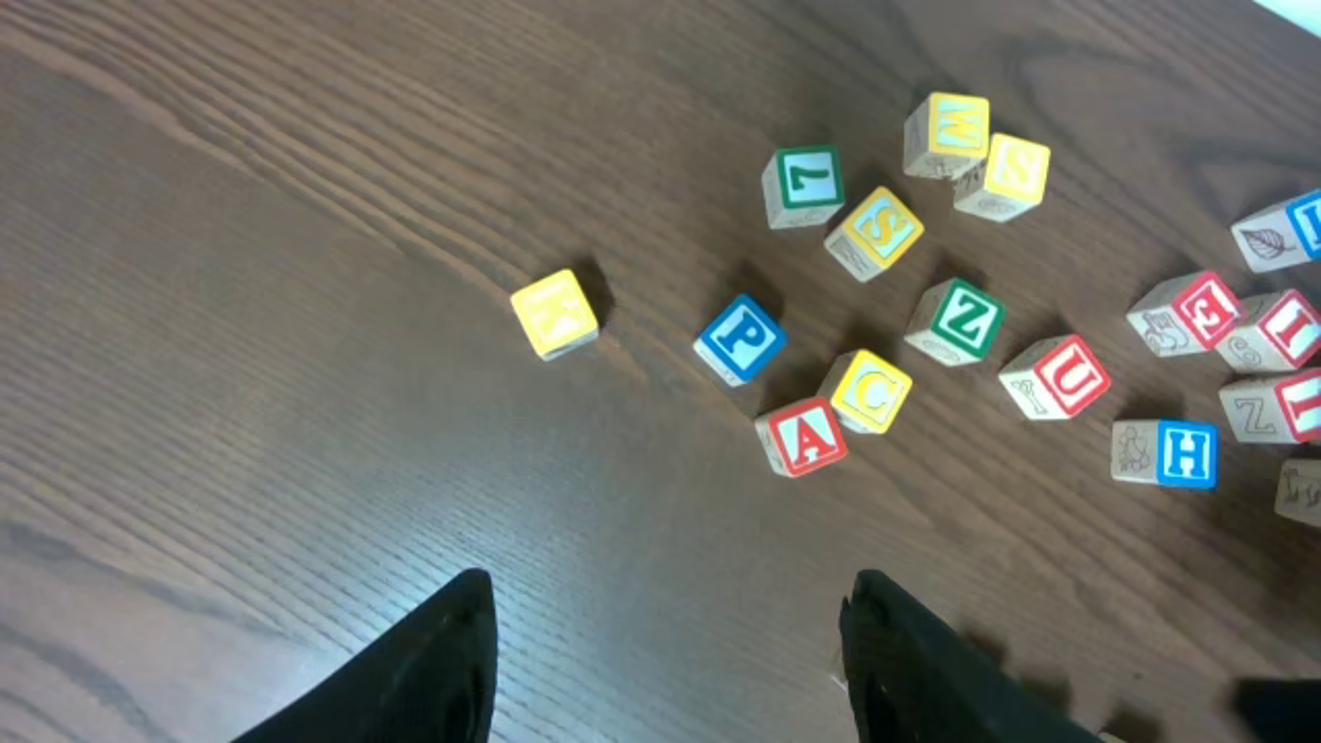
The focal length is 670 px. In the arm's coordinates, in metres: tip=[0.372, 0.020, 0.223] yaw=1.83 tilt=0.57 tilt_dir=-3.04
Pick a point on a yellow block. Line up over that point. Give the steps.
Yellow block: pixel (552, 308)
Spot straight below the gripper: (614, 493)
Offset right in the picture ~ -0.030 m
Offset up in the picture ~ 0.085 m
Picture right, in the arm's axes = (cos(yaw), sin(yaw)) = (cos(1.83), sin(1.83)) = (-0.256, 0.967)
Picture up, in the arm's axes = (-sin(yaw), cos(yaw)) = (-0.967, -0.256)
Move = offset right * picture right + offset up * picture up = -0.030 * (-0.256, 0.967) + 0.085 * (-0.967, -0.256) = (-0.075, -0.051) m
Target = tip + move = (0.372, 0.020) + (-0.075, -0.051) = (0.297, -0.031) m
Length of the move = sqrt((-0.075)**2 + (-0.051)**2) = 0.091 m
Lined up already (within 0.02 m)? 0.091 >= 0.02, so no
